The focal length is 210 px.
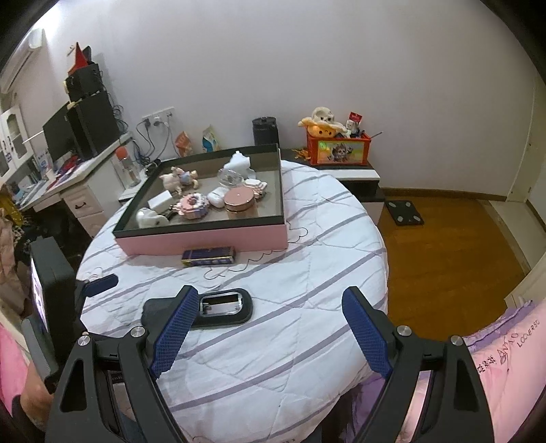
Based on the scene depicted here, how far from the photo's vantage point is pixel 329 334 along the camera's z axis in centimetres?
19.9

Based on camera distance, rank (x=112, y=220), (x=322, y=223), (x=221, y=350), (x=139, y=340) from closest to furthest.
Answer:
(x=139, y=340)
(x=221, y=350)
(x=322, y=223)
(x=112, y=220)

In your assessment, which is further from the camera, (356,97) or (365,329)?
(356,97)

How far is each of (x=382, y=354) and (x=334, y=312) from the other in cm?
16.2

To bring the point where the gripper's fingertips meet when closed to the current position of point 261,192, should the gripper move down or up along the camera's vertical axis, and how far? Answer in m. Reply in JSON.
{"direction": "up", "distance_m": 0.108}

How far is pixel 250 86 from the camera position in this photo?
94.3cm

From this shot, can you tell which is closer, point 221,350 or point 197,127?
point 221,350

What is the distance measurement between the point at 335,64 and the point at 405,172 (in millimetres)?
932

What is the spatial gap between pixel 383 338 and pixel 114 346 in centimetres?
10.8

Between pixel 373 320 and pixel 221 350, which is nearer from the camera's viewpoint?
pixel 373 320

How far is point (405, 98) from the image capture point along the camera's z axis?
0.897 m

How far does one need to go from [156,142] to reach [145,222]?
3.813ft

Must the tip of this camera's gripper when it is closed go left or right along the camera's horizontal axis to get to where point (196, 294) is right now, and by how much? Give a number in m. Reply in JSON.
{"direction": "left", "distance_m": 0.042}

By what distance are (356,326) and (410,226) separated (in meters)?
1.461

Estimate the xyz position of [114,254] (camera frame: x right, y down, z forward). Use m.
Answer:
(-0.288, 0.039, 0.313)

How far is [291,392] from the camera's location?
162mm

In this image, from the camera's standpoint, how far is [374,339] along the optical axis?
0.071 meters

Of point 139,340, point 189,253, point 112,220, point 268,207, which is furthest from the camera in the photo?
point 112,220

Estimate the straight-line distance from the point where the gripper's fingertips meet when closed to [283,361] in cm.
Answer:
11.0

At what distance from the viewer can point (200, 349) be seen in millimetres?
199

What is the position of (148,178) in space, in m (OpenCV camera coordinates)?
(-0.256, -0.118, 0.386)

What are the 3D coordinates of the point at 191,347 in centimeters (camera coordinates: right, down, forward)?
(-8.7, 12.8, 20.1)

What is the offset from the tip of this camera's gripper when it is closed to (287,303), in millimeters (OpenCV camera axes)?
(20, 43, 103)

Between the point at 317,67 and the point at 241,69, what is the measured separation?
1.341ft

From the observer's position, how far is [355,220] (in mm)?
310

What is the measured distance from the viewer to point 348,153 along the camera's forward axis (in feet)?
3.229

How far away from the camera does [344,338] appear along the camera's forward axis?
7.62 inches
